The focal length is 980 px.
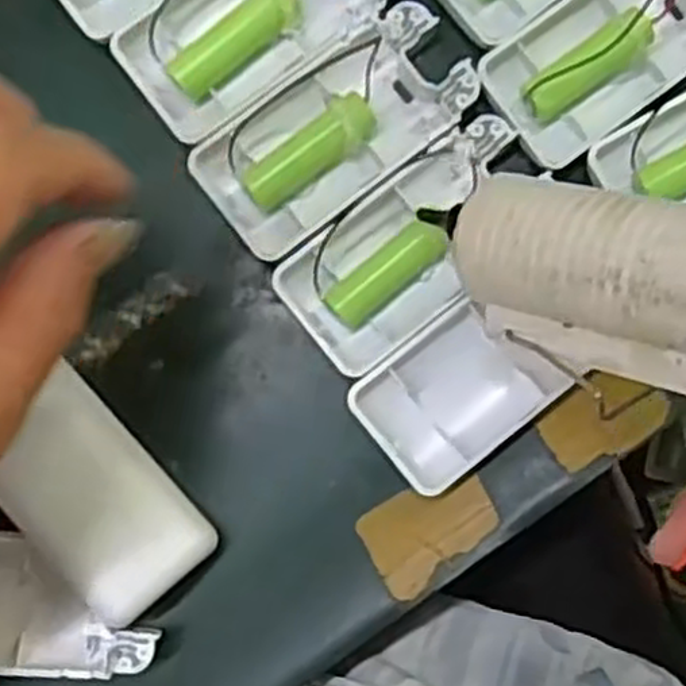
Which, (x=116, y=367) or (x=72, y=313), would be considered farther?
(x=116, y=367)

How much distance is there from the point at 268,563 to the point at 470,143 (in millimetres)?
158

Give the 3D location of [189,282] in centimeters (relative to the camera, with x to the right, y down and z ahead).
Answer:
(-5.2, -2.0, 34.4)

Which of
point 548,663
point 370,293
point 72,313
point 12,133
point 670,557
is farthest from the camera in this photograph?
point 548,663

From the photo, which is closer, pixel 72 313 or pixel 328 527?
pixel 72 313

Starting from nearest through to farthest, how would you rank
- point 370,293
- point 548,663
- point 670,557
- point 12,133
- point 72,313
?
point 12,133 → point 72,313 → point 670,557 → point 370,293 → point 548,663

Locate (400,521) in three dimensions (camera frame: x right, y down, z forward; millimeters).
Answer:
(20, 61, 330)

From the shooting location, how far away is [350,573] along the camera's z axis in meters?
0.332

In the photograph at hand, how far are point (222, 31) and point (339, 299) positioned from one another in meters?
0.096

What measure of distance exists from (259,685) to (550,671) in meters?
0.117

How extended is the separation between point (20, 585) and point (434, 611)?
0.157m

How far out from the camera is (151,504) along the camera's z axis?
1.069 ft

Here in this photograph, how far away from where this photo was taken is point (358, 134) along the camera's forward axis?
33.3 centimetres

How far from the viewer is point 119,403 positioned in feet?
1.115

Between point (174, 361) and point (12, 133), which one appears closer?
point (12, 133)

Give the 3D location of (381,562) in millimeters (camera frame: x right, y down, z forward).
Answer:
(13, 75, 330)

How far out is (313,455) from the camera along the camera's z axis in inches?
13.21

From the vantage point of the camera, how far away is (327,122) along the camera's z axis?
33.2 centimetres

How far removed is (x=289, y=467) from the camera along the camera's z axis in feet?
1.104

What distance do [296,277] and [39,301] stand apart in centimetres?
11.4

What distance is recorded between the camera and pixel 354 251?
1.101 feet

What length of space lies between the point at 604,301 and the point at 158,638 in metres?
0.180

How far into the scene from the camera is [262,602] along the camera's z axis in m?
0.333
